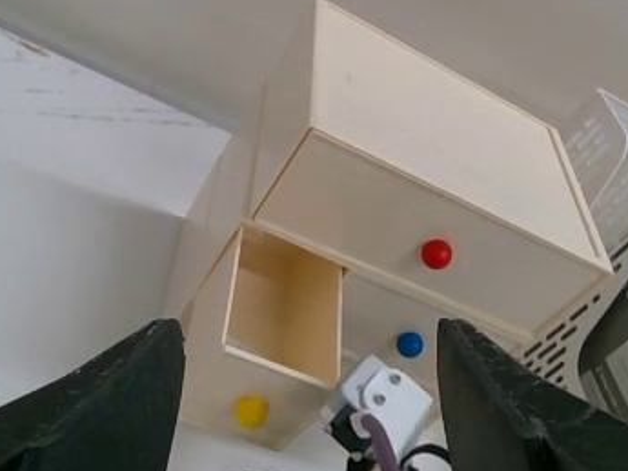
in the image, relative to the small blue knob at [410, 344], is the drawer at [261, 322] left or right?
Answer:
left
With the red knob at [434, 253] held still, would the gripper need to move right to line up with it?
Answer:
yes
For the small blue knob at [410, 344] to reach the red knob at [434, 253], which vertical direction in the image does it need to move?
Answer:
up
